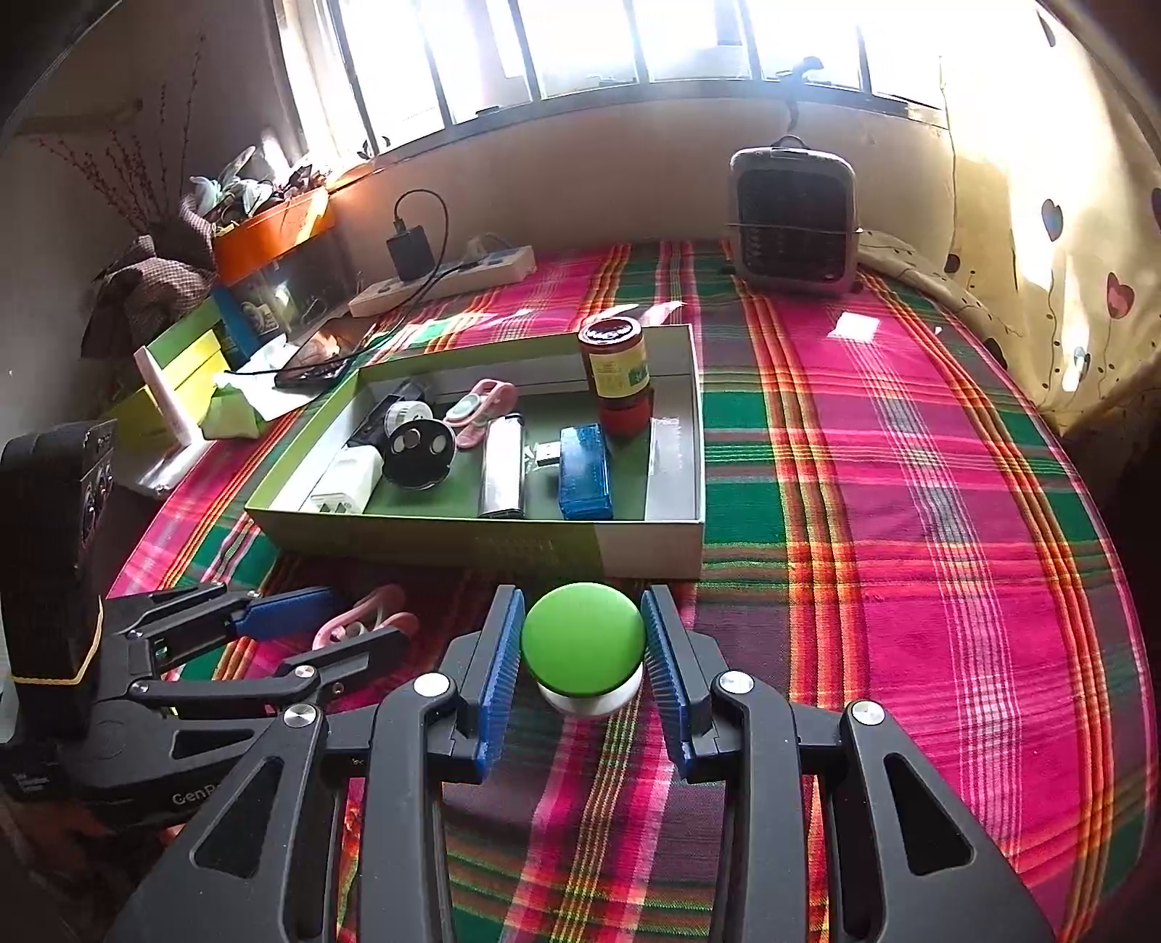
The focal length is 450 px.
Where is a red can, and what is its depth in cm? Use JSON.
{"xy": [618, 381], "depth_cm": 21.0}
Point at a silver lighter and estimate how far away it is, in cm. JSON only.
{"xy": [501, 479], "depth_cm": 21.4}
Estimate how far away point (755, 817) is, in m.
0.05
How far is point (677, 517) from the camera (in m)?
0.19
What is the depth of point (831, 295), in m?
0.33
